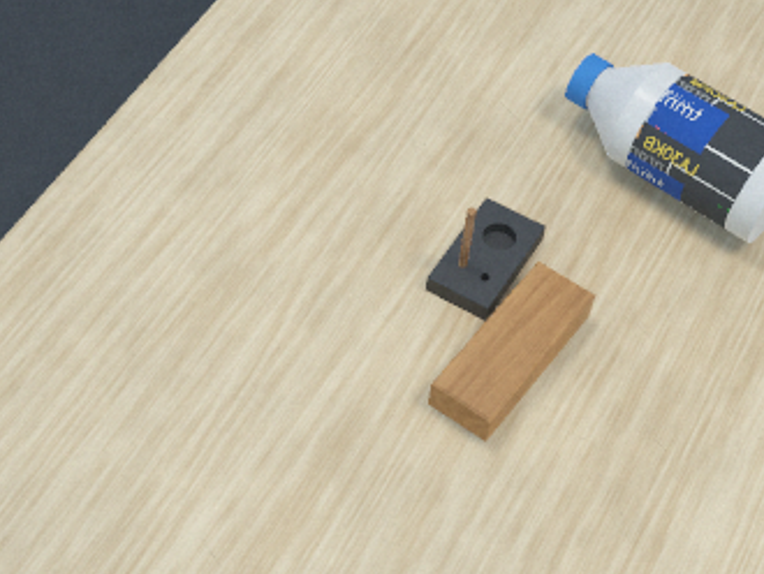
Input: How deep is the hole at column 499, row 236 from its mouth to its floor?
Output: 0.008 meters
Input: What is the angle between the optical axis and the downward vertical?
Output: 35°
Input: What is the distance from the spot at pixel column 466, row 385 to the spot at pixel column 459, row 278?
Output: 0.075 meters
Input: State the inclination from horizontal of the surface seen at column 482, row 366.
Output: 0°
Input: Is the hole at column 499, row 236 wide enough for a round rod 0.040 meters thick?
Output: no
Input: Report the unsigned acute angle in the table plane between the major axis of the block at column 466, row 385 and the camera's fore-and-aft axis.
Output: 33°
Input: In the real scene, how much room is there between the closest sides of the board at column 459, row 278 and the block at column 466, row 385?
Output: 0.006 meters
